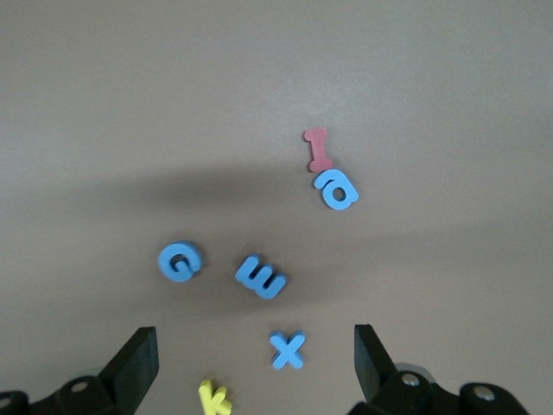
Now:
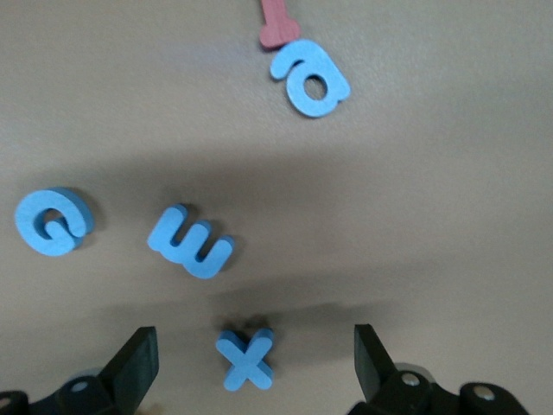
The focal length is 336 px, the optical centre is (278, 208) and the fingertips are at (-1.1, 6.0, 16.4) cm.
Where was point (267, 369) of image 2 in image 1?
[300, 356]
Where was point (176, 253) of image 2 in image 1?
[251, 283]
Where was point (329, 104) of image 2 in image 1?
[346, 203]
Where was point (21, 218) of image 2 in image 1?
[162, 259]
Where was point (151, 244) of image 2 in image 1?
[237, 277]
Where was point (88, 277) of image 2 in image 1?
[196, 295]
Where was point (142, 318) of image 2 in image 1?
[225, 322]
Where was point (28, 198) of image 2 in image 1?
[167, 248]
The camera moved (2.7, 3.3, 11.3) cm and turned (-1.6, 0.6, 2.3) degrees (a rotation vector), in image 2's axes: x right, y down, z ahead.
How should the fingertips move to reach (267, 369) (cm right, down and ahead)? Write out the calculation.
Match in image 1: (300, 356)
Lens distortion: small
Without the rotation = (300, 356) rotated by (1.6, -0.6, -2.3) degrees = (302, 344)
Disparity in x = 302 - 267 = 35 px
Pixels from centre = 302 - 278 = 24 px
Depth = (focal length * move right - pixels from centre * move ahead) / disparity = (336 * 2.7 - 24 * 11.3) / 35 = (907.2 - 271.2) / 35 = 636 / 35 = 18.2 cm
Right of the camera = (x - centre x) * depth / focal length = (267 - 278) * 18.2 / 336 = -0.6 cm
Down from the camera = (y - centre y) * depth / focal length = (369 - 208) * 18.2 / 336 = 8.7 cm
From the fingertips = (right, down, depth) - fingertips = (-0.6, 8.7, 18.2) - (-1.1, 6.0, 16.4) = (0.5, 2.7, 1.8) cm
If I closed now, would that point be between the fingertips? no
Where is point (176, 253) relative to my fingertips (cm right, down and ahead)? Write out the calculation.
Match in image 1: (251, 283)
Lens distortion: small
Without the rotation = (251, 283) rotated by (1.6, -0.6, -2.3) degrees = (250, 274)
Disparity in x = 250 - 176 = 74 px
Pixels from centre = 250 - 278 = -28 px
Depth = (focal length * move right - pixels from centre * move ahead) / disparity = (336 * 2.7 - (-28) * 11.3) / 74 = (907.2 - (-316.4)) / 74 = 1223.6 / 74 = 16.5 cm
Right of the camera = (x - centre x) * depth / focal length = (176 - 278) * 16.5 / 336 = -5.0 cm
Down from the camera = (y - centre y) * depth / focal length = (253 - 208) * 16.5 / 336 = 2.2 cm
From the fingertips = (right, down, depth) - fingertips = (-5.0, 2.2, 16.5) - (-1.1, 6.0, 16.4) = (-3.9, -3.8, 0.1) cm
If I closed now, would that point be between the fingertips? no
